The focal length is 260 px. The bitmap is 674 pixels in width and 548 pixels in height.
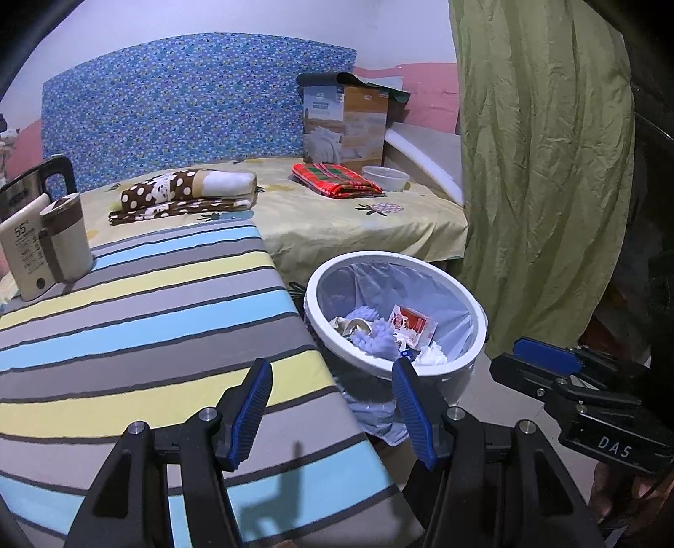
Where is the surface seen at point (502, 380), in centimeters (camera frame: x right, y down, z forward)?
(10.2, 5.1, 12.7)

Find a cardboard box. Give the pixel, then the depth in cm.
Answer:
[343, 124], 104.7 cm

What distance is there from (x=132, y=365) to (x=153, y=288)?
0.130m

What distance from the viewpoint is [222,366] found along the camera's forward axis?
22.1 cm

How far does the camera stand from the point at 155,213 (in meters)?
0.644

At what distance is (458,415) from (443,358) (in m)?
0.284

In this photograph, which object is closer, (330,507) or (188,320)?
(330,507)

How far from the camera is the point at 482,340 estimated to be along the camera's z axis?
0.274 metres

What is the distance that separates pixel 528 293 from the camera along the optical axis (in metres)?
0.789

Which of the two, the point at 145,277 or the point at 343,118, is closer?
the point at 145,277

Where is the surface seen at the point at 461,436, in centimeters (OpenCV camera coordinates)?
(3.9, 4.3, 6.4)

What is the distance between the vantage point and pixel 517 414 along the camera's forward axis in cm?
72.0

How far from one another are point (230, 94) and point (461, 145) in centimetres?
119.7

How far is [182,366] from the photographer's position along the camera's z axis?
212 millimetres

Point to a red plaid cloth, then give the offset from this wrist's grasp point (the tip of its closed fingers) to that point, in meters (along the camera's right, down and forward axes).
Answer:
[335, 179], offset (0.006, -0.483, 0.807)

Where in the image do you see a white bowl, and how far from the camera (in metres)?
(386,177), 1.076 metres

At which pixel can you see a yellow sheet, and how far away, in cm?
[337, 224], 70.6 cm

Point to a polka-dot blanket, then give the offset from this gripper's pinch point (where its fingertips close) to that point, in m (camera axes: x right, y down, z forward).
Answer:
(185, 196), offset (-0.459, -0.341, 0.538)

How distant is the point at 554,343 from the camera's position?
79.7cm

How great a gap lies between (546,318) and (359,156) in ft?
3.896

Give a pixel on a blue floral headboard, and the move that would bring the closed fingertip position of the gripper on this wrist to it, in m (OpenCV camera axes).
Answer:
(177, 110), offset (-0.826, -1.012, 0.785)

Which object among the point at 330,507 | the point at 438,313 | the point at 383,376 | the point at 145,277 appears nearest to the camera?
the point at 330,507

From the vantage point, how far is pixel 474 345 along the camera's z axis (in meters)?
0.268
